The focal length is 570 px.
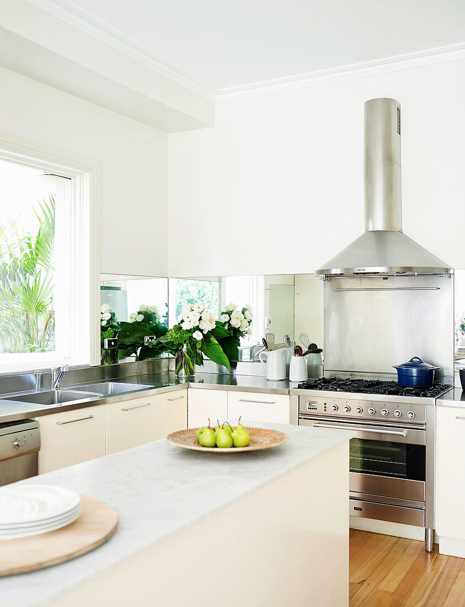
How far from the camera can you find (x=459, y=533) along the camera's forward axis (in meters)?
3.01

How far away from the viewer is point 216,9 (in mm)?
3023

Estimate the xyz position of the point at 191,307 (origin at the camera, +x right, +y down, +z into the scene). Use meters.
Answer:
(-0.29, 0.03, 4.02)

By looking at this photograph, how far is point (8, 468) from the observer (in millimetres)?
2482

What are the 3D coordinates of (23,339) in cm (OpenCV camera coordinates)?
(-128, 22, 345)

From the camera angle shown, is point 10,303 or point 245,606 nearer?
point 245,606

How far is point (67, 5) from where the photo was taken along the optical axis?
9.69 feet

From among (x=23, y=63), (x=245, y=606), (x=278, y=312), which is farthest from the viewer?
(x=278, y=312)

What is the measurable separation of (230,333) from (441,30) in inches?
92.7

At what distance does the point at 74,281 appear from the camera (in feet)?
12.2

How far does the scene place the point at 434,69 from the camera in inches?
141

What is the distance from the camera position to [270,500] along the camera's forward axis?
5.41 feet

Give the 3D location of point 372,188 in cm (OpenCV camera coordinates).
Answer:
(89, -73, 362)

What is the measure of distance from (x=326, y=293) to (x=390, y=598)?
6.41 feet

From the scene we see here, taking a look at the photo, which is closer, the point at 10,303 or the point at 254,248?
the point at 10,303

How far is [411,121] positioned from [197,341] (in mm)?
2048

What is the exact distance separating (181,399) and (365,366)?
4.14ft

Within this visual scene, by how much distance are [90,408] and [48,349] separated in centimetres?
80

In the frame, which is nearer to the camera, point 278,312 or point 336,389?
point 336,389

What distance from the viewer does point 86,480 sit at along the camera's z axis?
62.4 inches

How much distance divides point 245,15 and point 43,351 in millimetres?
2314

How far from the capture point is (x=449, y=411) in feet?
9.98

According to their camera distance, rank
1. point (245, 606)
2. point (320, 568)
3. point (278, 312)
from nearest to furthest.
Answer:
point (245, 606), point (320, 568), point (278, 312)
